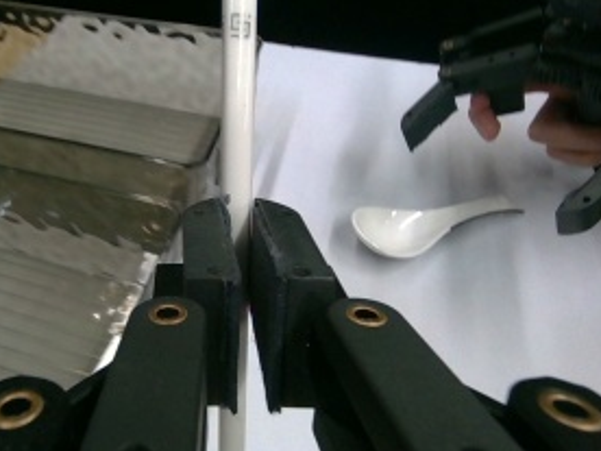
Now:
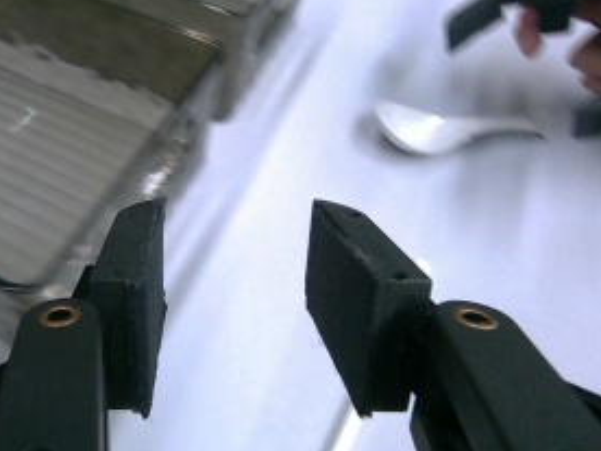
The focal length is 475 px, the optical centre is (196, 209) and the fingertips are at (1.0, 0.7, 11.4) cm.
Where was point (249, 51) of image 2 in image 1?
[209, 186]
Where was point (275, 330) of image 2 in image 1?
out of view
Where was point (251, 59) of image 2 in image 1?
[214, 188]
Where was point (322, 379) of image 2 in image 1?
out of view
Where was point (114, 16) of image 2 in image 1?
[65, 189]
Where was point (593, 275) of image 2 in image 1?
out of view
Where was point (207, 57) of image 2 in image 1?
[173, 217]
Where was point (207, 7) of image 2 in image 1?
[155, 161]
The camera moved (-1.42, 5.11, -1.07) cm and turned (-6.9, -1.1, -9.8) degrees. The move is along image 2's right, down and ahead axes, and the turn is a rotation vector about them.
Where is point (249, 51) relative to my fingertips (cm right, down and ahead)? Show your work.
Same point in image 1: (209, 186)
Lens distortion: small
Without the rotation = (209, 186) rotated by (6.9, 1.1, 9.8) degrees = (227, 132)
Parallax in y = 132 − 51 = 81 px
Pixels from centre = 132 − 209 = -77 px
Depth = (focal length × move down − pixels from centre × move ahead) / parallax = (475 × 5.11 − (-77) × (-1.07)) / 81 = (2427.25 − 82.39) / 81 = 2344.86 / 81 = 28.9 cm
Right of the camera = (x − centre x) × depth / focal length = (249 − 196) × 28.9 / 475 = 3.2 cm
Down from the camera = (y − centre y) × depth / focal length = (51 − 209) × 28.9 / 475 = -9.6 cm
Offset = (right, down, depth) − fingertips = (3.2, -9.6, 28.9) − (1.0, 0.7, 11.4) = (2.2, -10.3, 17.5) cm
Between the fingers? no
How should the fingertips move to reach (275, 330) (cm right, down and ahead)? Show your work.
Same point in image 1: out of view, so can't triangulate
Estimated depth ≈ 22.7 cm
Right of the camera = (x − centre x) × depth / focal length = (275 − 196) × 22.7 / 475 = 3.8 cm
Down from the camera = (y − centre y) × depth / focal length = (330 − 209) × 22.7 / 475 = 5.8 cm
Offset = (right, down, depth) − fingertips = (3.8, 5.8, 22.7) − (1.0, 0.7, 11.4) = (2.8, 5.1, 11.3) cm
Between the fingers? no
